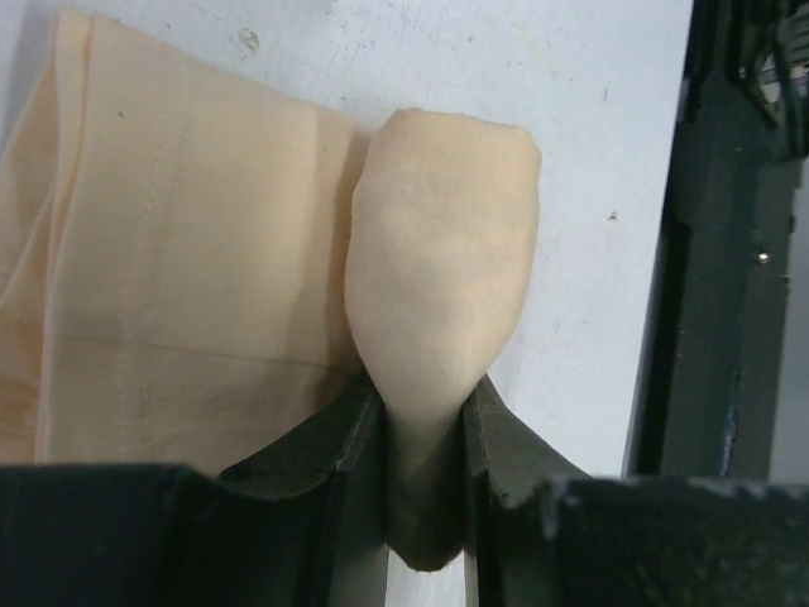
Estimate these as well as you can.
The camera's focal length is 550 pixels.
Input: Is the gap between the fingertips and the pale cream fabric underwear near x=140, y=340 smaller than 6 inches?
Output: Yes
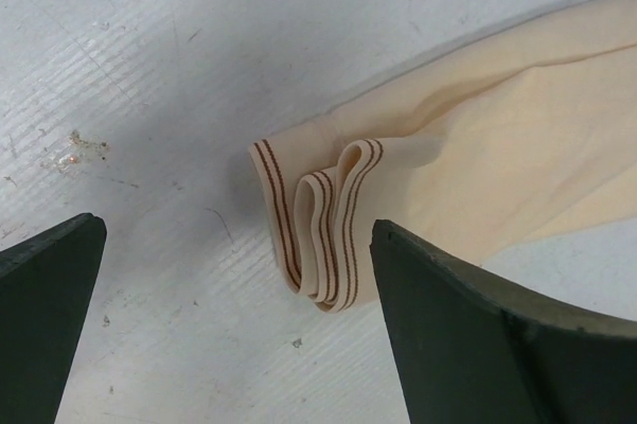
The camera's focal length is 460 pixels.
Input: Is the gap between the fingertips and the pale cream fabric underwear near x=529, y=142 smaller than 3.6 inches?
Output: No
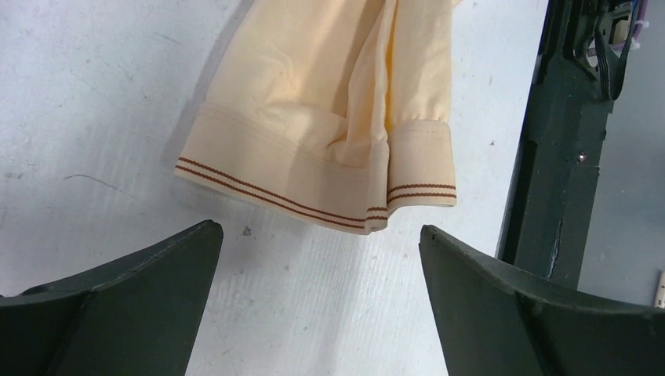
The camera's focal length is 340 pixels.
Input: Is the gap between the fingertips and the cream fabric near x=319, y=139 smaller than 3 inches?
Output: Yes
